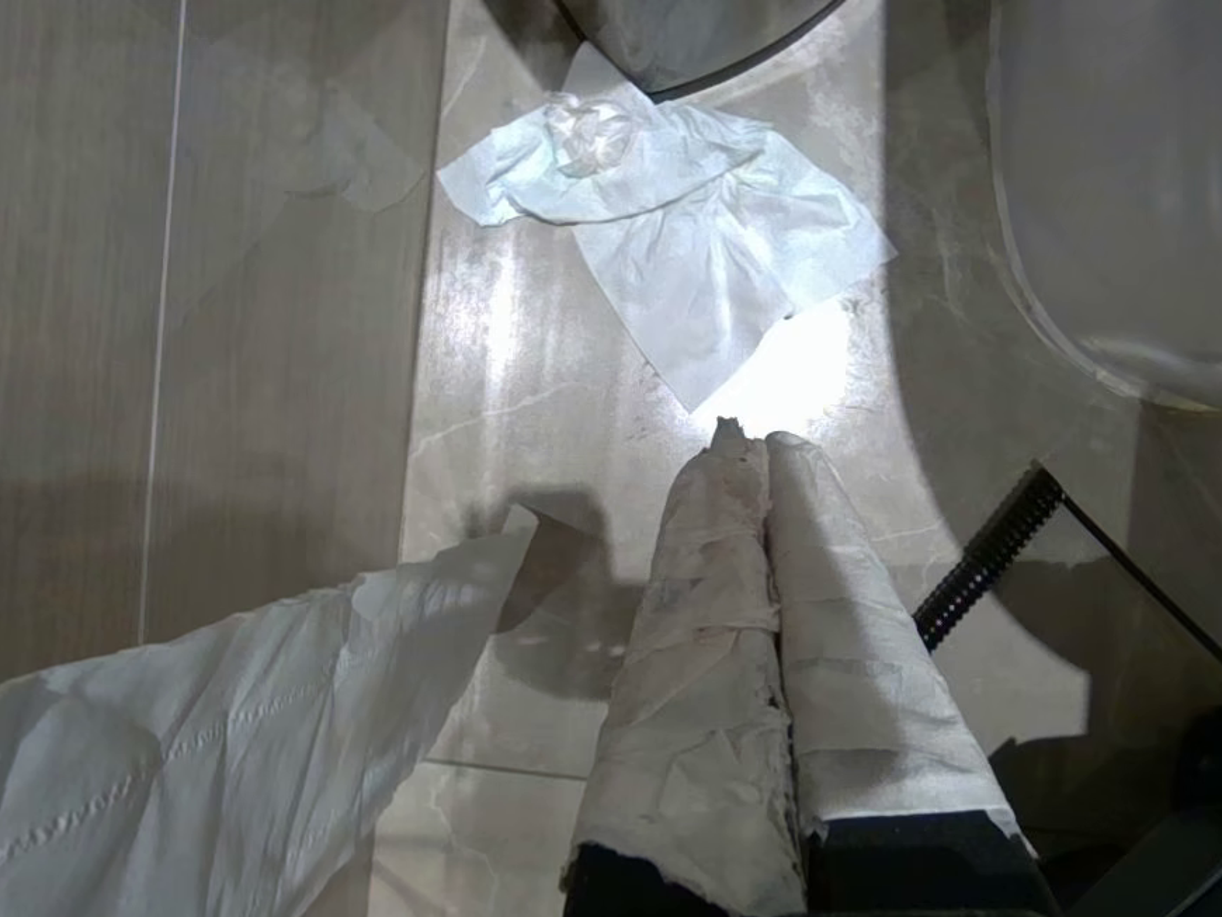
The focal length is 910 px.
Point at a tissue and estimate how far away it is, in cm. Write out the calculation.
Pixel: (679, 239)
Edge pixels: (545, 105), (788, 316)
Span in pixels = sqrt((788 - 545)**2 + (316 - 105)**2) = 322 px
Real span ~ 19.9 cm
Depth = focal length * real span / span in pixels = 910 * 19.9 / 322 = 56.2 cm
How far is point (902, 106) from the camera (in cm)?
57.1
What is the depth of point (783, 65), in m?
0.57
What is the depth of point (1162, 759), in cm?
60.8
